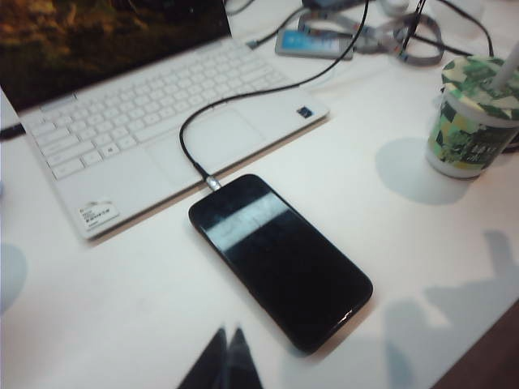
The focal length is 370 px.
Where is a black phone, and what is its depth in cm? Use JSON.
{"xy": [303, 281], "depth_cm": 29.4}
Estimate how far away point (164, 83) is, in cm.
46.2
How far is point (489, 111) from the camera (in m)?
0.299
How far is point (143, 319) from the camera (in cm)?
28.5
